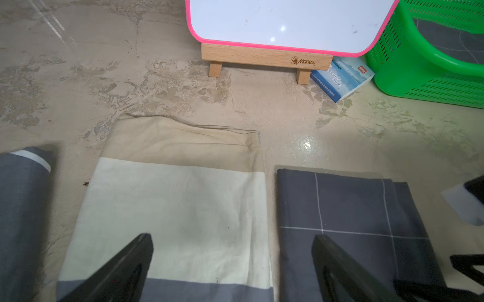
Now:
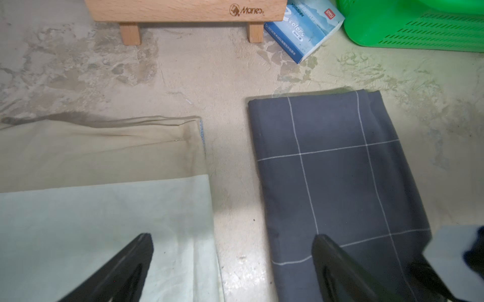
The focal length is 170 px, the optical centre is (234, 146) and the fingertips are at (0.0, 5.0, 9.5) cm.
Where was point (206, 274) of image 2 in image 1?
[261, 252]
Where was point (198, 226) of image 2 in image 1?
[256, 211]
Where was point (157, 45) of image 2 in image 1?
[230, 79]
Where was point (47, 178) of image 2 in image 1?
[150, 156]
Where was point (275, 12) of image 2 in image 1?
[323, 64]
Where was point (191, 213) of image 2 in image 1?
[251, 199]
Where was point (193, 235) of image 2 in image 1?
[252, 218]
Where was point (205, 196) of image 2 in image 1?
[262, 189]
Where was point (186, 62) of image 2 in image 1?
[250, 92]
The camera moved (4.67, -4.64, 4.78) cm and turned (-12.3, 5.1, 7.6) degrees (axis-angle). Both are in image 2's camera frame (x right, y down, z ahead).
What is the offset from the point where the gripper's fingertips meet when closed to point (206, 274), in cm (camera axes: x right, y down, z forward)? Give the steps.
Same point in image 1: (261, 252)
Lens distortion: small
Without the rotation = (261, 252) rotated by (12.3, -5.1, -7.6) degrees = (254, 203)
Shift in y = 203 - 274 = -71 px
Pixels from centre = 203 - 146 = 57 px
Depth = (focal length × move down - pixels from centre × move ahead) / shift = (170 × (-4.64) - 57 × 4.78) / (-71) = (-788.8 - 272.46) / (-71) = -1061.26 / (-71) = 14.9 cm
Right of the camera ≈ -2.4 cm
Down from the camera ≈ 10.6 cm
Offset = (right, down, depth) - fingertips = (-2.4, 10.6, 14.9) - (0.0, 5.0, 9.5) = (-2.4, 5.6, 5.4) cm
Would closing now pinch that exact spot? no
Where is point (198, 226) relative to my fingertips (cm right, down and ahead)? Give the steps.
Same point in image 1: (256, 211)
Lens distortion: small
Without the rotation = (256, 211) rotated by (12.3, -5.1, -7.6) degrees = (246, 169)
Shift in y = 169 - 226 = -57 px
Pixels from centre = 169 - 146 = 23 px
Depth = (focal length × move down - pixels from centre × move ahead) / shift = (170 × (-4.64) - 23 × 4.78) / (-57) = (-788.8 - 109.94) / (-57) = -898.74 / (-57) = 15.8 cm
Right of the camera ≈ -3.4 cm
Down from the camera ≈ 7.0 cm
Offset = (right, down, depth) - fingertips = (-3.4, 7.0, 15.8) - (0.0, 5.0, 9.5) = (-3.4, 2.0, 6.3) cm
Would closing now pinch that exact spot? no
